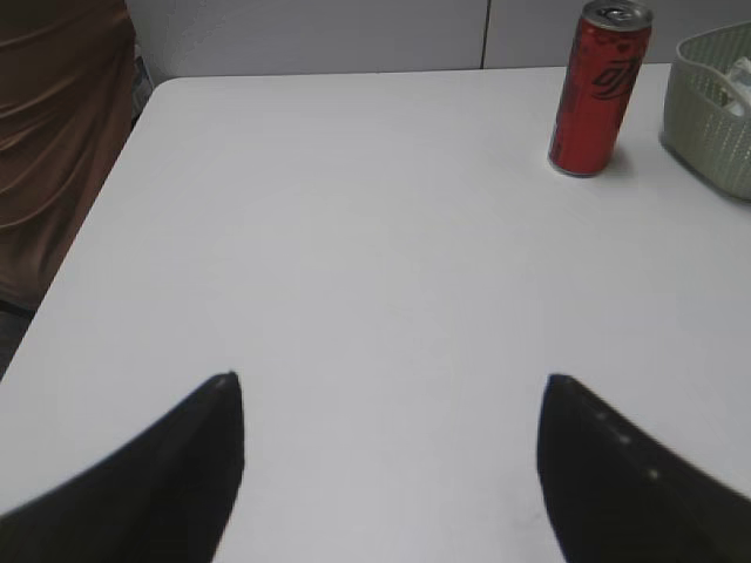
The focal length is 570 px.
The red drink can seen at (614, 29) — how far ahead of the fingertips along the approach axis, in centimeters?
approximately 36.8 centimeters
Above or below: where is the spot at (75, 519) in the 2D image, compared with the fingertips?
below
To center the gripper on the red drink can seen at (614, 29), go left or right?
right
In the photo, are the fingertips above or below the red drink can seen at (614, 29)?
below
